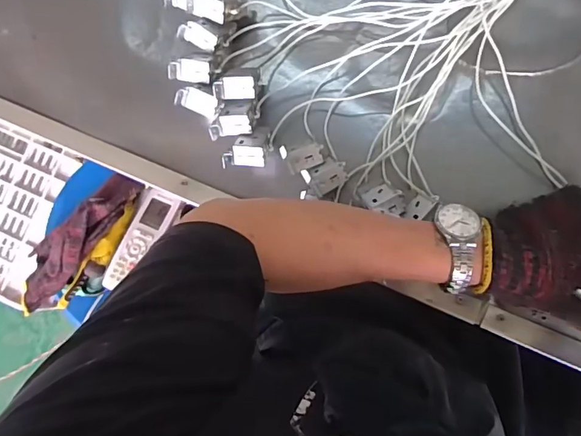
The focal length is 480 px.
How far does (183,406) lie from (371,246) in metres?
0.203

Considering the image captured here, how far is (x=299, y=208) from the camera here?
1.222 ft

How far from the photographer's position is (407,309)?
23.06 inches

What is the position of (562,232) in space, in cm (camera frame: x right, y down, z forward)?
(22.9, 1.2, 40.1)

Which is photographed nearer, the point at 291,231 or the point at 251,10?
the point at 291,231

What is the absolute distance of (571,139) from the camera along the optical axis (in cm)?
50.5

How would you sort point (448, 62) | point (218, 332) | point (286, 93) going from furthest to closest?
point (286, 93), point (448, 62), point (218, 332)

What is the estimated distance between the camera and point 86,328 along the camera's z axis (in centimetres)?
26.8

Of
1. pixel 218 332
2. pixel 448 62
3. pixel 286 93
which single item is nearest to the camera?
pixel 218 332

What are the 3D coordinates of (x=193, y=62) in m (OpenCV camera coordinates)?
(-0.104, -0.167, 0.511)

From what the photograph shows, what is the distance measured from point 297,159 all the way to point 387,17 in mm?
185

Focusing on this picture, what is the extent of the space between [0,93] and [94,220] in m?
0.206

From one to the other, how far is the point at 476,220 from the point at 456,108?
16.1 cm

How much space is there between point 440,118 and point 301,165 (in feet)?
0.538

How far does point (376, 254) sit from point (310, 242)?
0.187 ft

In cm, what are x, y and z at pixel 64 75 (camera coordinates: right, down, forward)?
(-27.6, -17.4, 58.2)

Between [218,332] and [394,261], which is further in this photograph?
[394,261]

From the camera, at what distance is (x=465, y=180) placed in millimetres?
521

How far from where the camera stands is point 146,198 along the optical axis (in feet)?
2.406

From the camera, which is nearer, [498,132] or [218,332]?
[218,332]

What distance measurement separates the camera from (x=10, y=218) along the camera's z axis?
2.865 feet

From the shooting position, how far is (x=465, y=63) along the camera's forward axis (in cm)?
49.8

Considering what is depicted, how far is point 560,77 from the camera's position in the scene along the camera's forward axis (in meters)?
0.495
